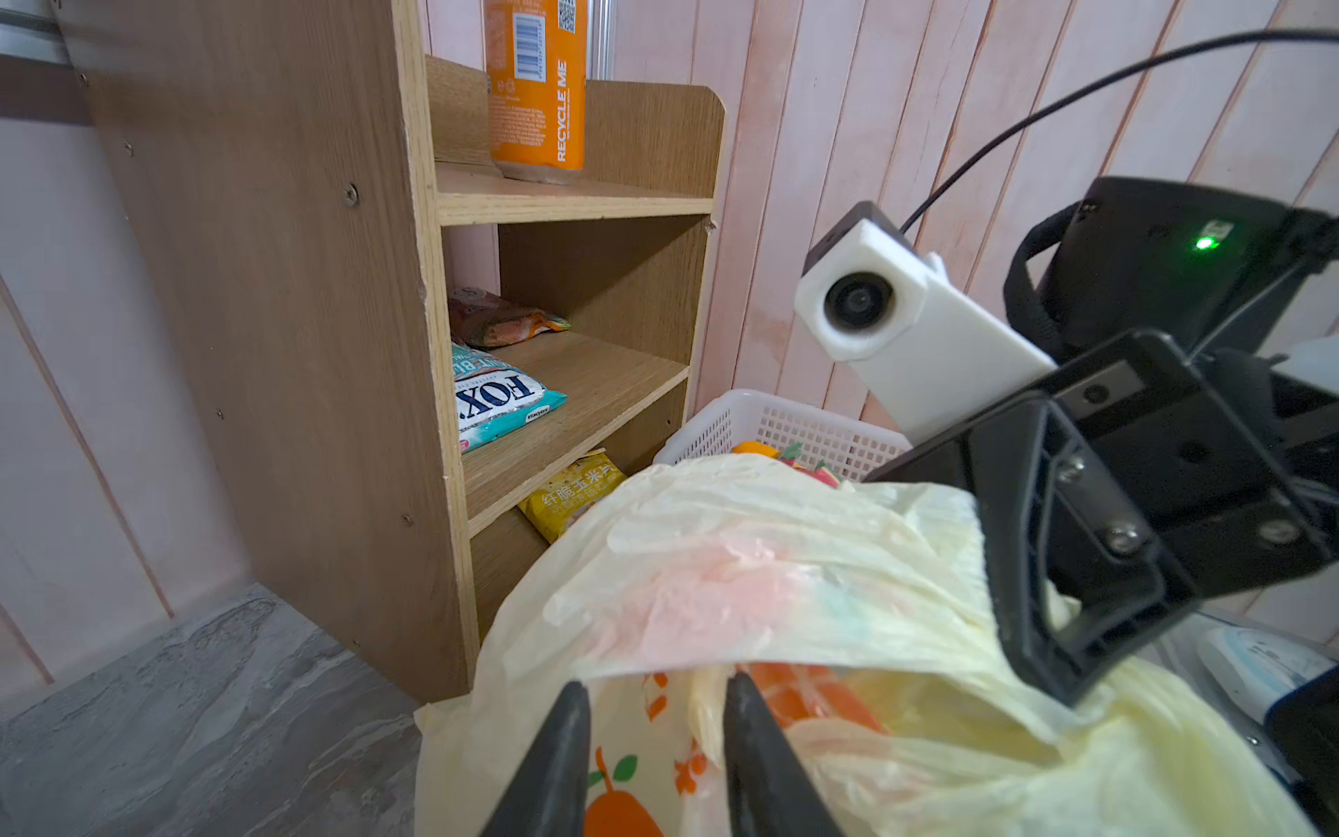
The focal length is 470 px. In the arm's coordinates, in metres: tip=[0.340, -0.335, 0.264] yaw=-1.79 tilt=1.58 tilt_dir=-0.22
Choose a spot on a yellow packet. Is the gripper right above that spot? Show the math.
Yellow packet: at (593, 475)
Spot straight below the gripper: (651, 704)
Offset right in the picture ~ -0.052 m
Offset up in the picture ~ 0.390 m
Picture right, in the arm's axes = (cos(yaw), sin(yaw)) = (cos(-1.79), sin(-1.79)) = (-0.217, -0.976)
Picture up, in the arm's axes = (-sin(yaw), cos(yaw)) = (0.976, -0.217)
Move = offset right * picture right + offset up * picture up = -0.052 * (-0.217, -0.976) + 0.390 * (0.976, -0.217) = (0.392, -0.034) m
New position = tip + move = (0.340, -0.335) + (0.392, -0.034) = (0.732, -0.369) m
Distance to move = sqrt(0.392**2 + (-0.034)**2) = 0.393 m
Lined up (within 0.02 m)? 0.393 >= 0.02, so no
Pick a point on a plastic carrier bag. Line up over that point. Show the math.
Plastic carrier bag: at (727, 565)
Spot straight below the gripper: (651, 704)
Offset right in the picture ~ 0.016 m
Offset up in the picture ~ 0.020 m
Picture right, in the arm's axes = (cos(yaw), sin(yaw)) = (cos(-1.79), sin(-1.79)) = (-0.217, -0.976)
Picture up, in the arm's axes = (-sin(yaw), cos(yaw)) = (0.976, -0.217)
Move = offset right * picture right + offset up * picture up = 0.016 * (-0.217, -0.976) + 0.020 * (0.976, -0.217) = (0.016, -0.020) m
New position = tip + move = (0.340, -0.335) + (0.016, -0.020) = (0.356, -0.355) m
Distance to move = sqrt(0.016**2 + (-0.020)**2) = 0.026 m
Lined up already (within 0.02 m)? 0.026 >= 0.02, so no
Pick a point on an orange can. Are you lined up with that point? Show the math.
Orange can: at (532, 30)
Spot straight below the gripper: (651, 704)
Offset right in the picture ~ -0.082 m
Offset up in the picture ~ 0.292 m
Picture right, in the arm's axes = (cos(yaw), sin(yaw)) = (cos(-1.79), sin(-1.79)) = (-0.217, -0.976)
Picture up, in the arm's axes = (-sin(yaw), cos(yaw)) = (0.976, -0.217)
Move = offset right * picture right + offset up * picture up = -0.082 * (-0.217, -0.976) + 0.292 * (0.976, -0.217) = (0.303, 0.017) m
New position = tip + move = (0.340, -0.335) + (0.303, 0.017) = (0.643, -0.318) m
Distance to move = sqrt(0.303**2 + 0.017**2) = 0.303 m
Lined up (within 0.02 m)? 0.303 >= 0.02, so no
